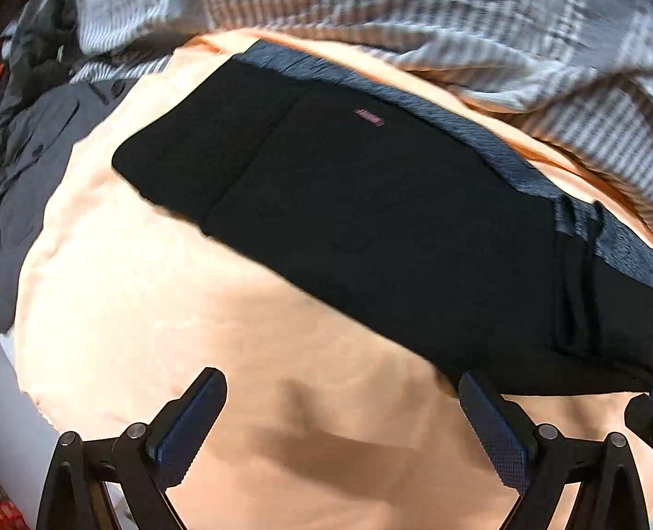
Which of the two, the point at (185, 351) or the point at (416, 68), is further from the camera?
=> The point at (416, 68).
Can you tell if the point at (270, 504) is closer to the camera than the point at (126, 311)?
=> Yes.
Compute the depth of the point at (255, 497) in camera coordinates.
=> 12.8cm.
what is distance of the point at (364, 386) to the camera
=> 15.8cm.
Roughly how far is the point at (482, 388) from the point at (364, 386) in the actual scene?
=> 8.1cm.
Need depth of the point at (482, 388) from the camera.
=> 9.1cm.
Between the point at (255, 497) and the point at (126, 311), what's the distance?
=> 15.3cm.
